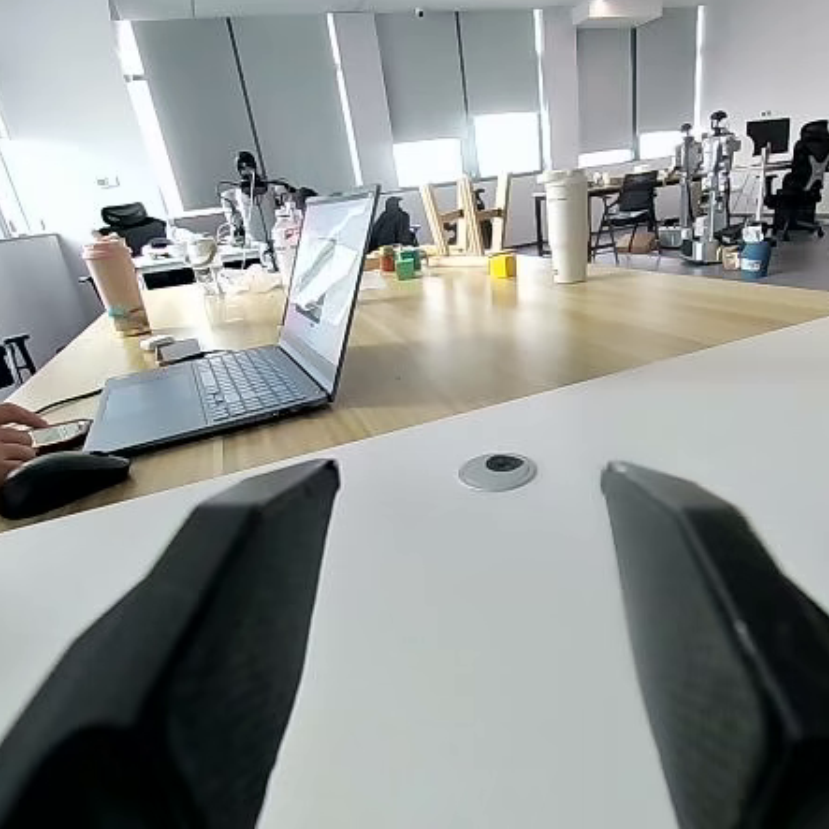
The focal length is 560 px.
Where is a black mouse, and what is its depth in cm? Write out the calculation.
Position in the image: (57, 478)
Opposite edges: (50, 453), (69, 502)
Size in the image = sqrt((69 - 50)^2 + (502 - 453)^2) = 53 px
True size: about 4.3 cm
Distance from the camera = focal length * true size / size in the image = 560 * 4.3 / 53 = 45.4 cm
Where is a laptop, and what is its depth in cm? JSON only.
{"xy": [216, 393], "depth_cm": 61.5}
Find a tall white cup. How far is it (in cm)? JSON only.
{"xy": [569, 219], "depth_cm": 107.1}
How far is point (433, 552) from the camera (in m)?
0.323
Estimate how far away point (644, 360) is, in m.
0.596
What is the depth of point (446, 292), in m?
1.030
